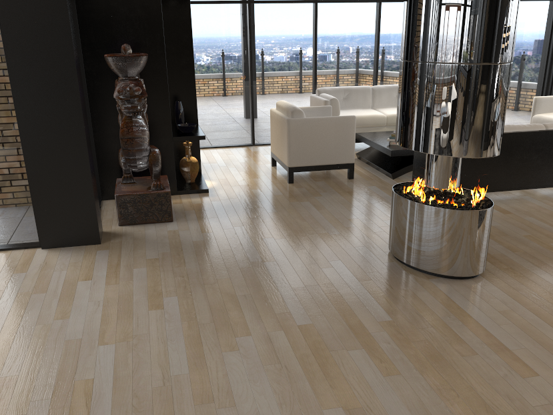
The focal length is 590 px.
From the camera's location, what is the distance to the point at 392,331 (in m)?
3.53

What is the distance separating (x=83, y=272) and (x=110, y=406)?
6.09 feet

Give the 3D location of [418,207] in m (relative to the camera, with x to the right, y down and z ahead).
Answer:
(1.03, 0.00, 4.28)

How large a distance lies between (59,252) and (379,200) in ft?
10.6

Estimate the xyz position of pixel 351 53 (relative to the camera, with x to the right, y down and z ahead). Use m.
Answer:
(1.15, -2.32, 9.29)

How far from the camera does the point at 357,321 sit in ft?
12.0

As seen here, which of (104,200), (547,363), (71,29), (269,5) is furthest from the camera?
(269,5)

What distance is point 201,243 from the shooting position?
5090 mm

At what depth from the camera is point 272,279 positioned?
4320 millimetres

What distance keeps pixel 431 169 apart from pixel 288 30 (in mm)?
5274

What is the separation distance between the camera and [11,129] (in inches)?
189

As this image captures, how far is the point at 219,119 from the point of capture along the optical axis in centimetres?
912

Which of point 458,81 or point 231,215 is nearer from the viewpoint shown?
point 458,81

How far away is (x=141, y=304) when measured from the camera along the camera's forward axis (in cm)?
394

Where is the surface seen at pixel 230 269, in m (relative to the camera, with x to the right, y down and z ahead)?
(-0.36, 0.48, 4.52)

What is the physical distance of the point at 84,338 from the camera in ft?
11.5

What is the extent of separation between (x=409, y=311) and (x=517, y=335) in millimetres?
670

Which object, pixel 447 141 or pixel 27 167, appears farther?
pixel 27 167

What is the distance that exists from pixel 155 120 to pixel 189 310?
9.97 ft

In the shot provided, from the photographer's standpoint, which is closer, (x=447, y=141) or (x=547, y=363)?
(x=547, y=363)

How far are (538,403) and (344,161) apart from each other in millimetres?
4561

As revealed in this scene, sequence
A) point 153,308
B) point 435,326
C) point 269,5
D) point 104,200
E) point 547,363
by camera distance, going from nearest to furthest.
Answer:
point 547,363 < point 435,326 < point 153,308 < point 104,200 < point 269,5

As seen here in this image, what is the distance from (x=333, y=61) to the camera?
9.26 m
